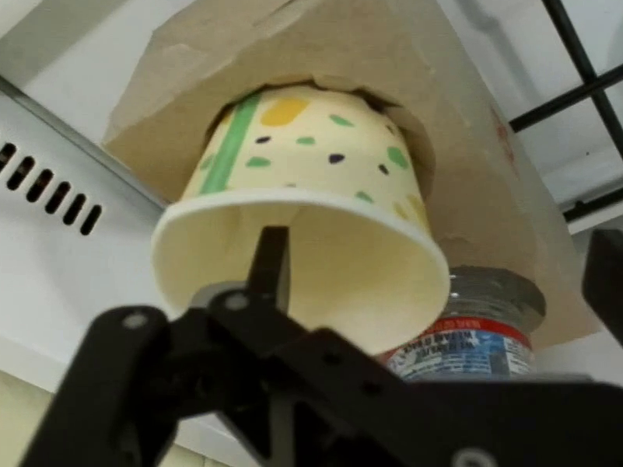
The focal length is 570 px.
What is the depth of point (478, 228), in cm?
22.2
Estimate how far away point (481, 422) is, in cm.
8.1
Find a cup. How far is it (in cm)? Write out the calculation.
Location: (305, 169)
Endpoints: (186, 186), (431, 238)
Apparent size = sqrt((431 - 186)^2 + (238 - 186)^2) = 250 px
True size ≈ 6.9 cm
Distance from the camera = focal length * true size / apparent size = 570 * 6.9 / 250 = 15.7 cm
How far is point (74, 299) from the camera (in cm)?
30.1
